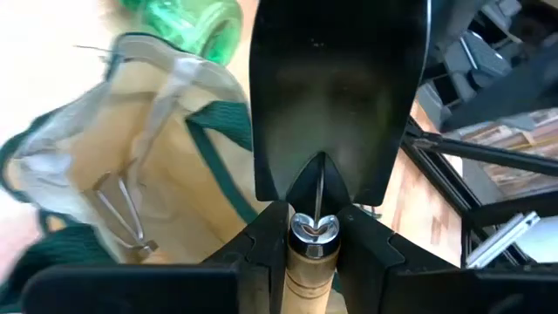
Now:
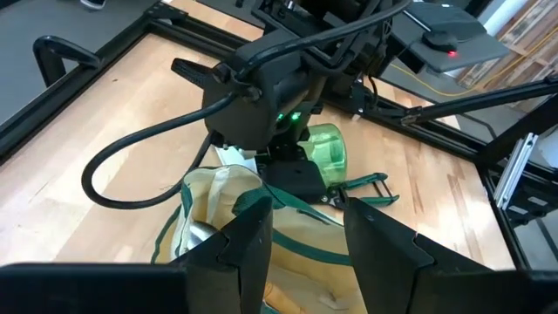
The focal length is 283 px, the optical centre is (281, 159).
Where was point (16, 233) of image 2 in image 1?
out of view
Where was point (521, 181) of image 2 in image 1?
[496, 256]
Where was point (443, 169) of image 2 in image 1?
[431, 210]
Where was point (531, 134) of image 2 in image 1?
[534, 214]
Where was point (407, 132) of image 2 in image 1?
[413, 155]
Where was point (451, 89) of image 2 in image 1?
hidden
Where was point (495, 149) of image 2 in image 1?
[488, 213]
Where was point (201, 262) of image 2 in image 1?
on the gripper
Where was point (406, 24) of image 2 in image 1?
[458, 55]
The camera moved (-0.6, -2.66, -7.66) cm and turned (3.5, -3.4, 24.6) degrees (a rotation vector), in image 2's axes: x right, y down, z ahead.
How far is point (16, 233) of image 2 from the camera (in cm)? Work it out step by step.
In image 1: out of view, so can't triangulate
Estimated depth: about 26.0 cm
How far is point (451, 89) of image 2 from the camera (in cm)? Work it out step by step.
In image 1: hidden, so can't triangulate
Estimated depth: about 301.4 cm
